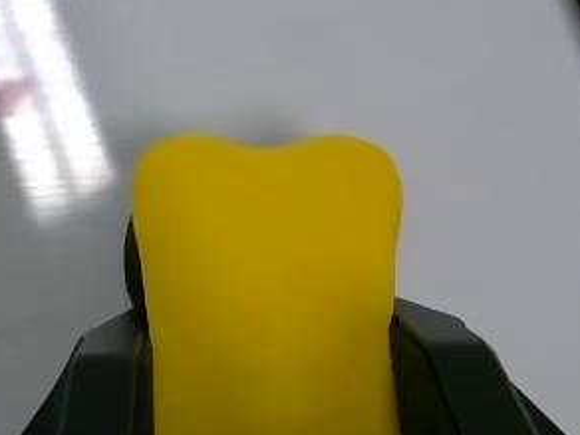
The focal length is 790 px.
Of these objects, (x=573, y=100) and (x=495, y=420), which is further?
(x=573, y=100)

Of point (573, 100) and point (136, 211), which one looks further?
point (573, 100)

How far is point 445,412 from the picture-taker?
0.074 metres

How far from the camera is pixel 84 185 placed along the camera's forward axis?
112mm

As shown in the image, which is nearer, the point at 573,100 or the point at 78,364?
the point at 78,364

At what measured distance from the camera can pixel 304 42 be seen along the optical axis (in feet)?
0.412

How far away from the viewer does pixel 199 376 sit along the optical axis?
8.1 centimetres

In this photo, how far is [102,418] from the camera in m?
0.069

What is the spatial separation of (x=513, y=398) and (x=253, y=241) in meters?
0.031

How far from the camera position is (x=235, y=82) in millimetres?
122

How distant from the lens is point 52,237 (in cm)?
10.9

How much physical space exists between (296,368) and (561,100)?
75mm

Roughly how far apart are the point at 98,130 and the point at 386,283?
5.0 cm

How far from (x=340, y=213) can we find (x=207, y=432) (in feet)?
0.098

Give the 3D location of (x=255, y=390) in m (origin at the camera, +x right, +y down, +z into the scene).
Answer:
(-0.004, 0.018, 0.081)

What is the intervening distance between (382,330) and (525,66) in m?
0.065

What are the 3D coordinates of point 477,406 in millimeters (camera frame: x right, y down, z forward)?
(17, 17, 74)

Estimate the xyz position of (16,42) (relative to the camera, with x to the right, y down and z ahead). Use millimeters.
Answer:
(-40, -26, 112)

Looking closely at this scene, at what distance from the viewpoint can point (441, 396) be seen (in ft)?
0.247

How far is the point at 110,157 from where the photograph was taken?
0.114 metres
